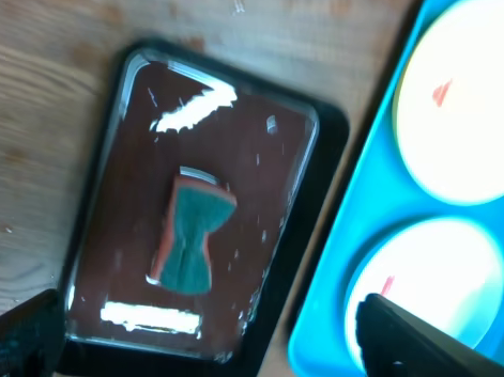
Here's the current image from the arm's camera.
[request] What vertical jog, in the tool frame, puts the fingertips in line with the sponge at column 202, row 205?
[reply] down 6.7 centimetres
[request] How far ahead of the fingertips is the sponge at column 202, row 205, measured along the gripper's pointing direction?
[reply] 17.6 centimetres
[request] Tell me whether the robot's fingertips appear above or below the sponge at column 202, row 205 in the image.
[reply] below
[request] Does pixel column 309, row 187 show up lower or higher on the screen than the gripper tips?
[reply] higher
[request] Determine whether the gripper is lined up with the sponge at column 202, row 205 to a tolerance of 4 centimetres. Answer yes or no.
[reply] no
